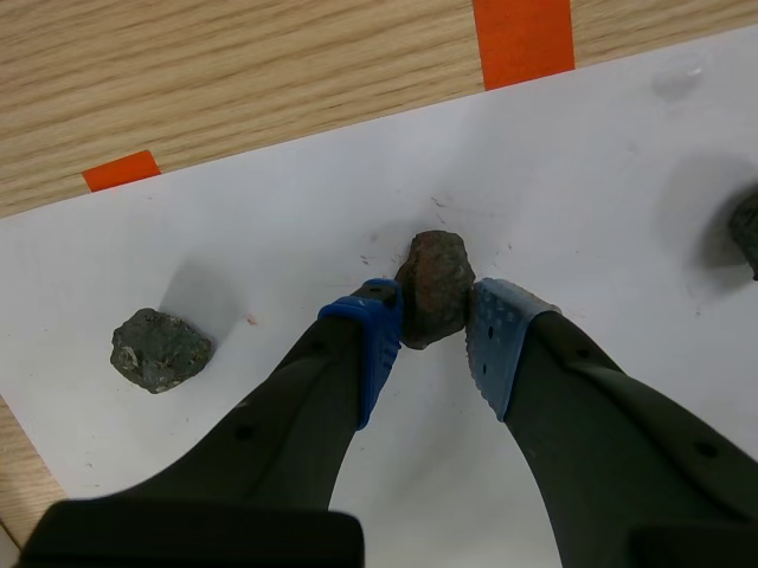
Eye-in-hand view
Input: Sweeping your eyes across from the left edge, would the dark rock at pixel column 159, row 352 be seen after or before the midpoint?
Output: Before
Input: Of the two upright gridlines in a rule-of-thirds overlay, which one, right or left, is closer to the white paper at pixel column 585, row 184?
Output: Right
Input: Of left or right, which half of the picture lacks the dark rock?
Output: Right
